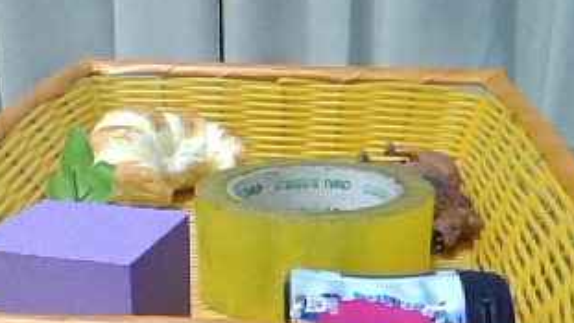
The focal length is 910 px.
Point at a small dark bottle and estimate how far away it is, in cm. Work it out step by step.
Location: (403, 305)
Endpoints: (286, 296), (514, 307)
Apparent size = √((514 − 286)² + (307 − 296)²) = 228 px
True size ≈ 7.8 cm
Depth = focal length × true size ÷ apparent size = 910 × 7.8 ÷ 228 = 31.1 cm
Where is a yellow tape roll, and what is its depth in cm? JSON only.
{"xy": [314, 233], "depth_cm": 37.1}
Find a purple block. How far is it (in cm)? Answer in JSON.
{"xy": [76, 259], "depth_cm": 29.4}
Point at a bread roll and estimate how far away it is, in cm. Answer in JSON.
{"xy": [163, 146], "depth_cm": 53.1}
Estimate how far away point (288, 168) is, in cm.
45.7
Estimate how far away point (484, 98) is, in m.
0.582
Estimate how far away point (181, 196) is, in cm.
55.3
